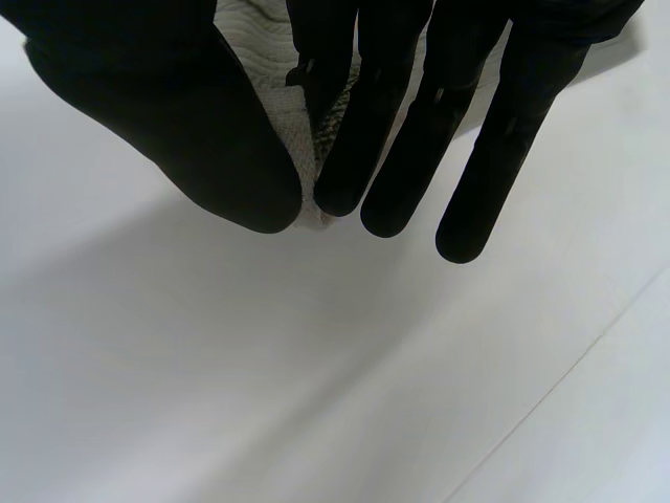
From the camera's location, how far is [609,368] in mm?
266

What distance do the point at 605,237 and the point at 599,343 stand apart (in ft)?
0.227

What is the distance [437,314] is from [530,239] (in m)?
0.079

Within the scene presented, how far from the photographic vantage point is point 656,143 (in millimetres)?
287

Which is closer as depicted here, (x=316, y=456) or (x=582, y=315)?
(x=316, y=456)

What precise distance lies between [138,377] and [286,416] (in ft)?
0.243

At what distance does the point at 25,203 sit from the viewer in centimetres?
18.2

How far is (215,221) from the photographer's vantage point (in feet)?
0.668

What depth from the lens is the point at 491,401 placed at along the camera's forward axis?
243mm

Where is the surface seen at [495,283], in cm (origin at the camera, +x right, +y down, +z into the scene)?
(9.8, 2.1, 24.6)

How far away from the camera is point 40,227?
0.601 ft

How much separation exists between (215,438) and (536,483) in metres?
0.196

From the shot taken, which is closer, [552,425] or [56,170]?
[56,170]

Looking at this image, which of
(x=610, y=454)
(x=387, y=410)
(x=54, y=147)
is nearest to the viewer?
(x=54, y=147)

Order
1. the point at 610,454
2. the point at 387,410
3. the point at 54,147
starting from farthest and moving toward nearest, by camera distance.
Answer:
the point at 610,454 → the point at 387,410 → the point at 54,147

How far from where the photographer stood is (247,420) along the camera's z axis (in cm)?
20.5

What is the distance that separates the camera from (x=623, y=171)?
27.7cm

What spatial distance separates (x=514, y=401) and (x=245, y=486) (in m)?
0.161

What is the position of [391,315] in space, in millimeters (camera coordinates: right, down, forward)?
(33, 37, 227)

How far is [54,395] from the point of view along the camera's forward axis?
0.184m

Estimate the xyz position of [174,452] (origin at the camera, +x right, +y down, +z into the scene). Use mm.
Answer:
(-75, 98, 196)

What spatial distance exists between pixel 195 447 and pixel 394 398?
0.105 meters

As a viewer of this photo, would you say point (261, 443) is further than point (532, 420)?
No
